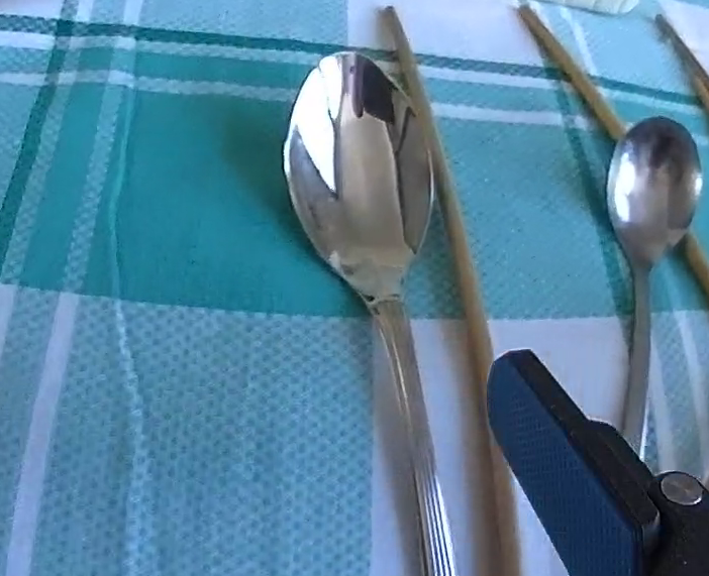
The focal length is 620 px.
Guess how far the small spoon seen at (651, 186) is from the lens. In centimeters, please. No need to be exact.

18

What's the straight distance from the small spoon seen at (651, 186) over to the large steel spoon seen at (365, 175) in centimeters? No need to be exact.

9

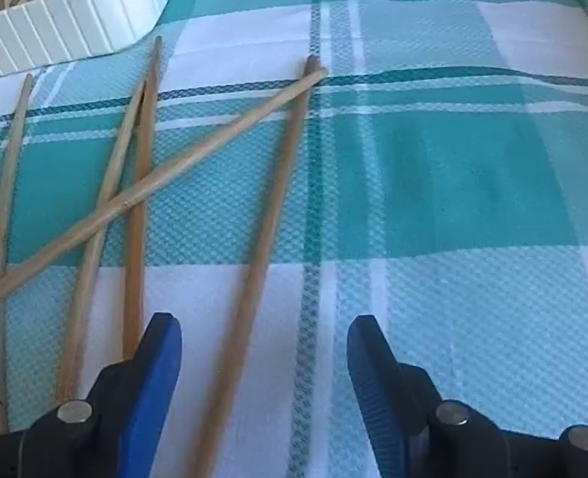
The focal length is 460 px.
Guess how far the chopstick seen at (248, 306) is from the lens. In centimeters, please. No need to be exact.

15

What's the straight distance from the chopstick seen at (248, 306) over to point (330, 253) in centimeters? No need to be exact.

3

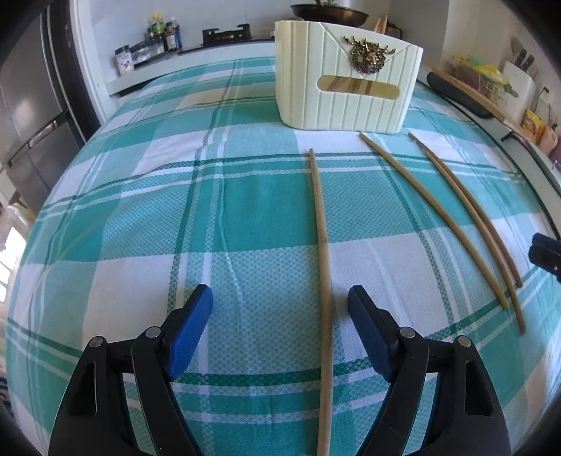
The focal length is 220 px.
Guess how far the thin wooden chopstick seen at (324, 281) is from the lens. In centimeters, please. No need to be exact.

12

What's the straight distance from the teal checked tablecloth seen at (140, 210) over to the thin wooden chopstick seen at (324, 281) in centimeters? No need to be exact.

15

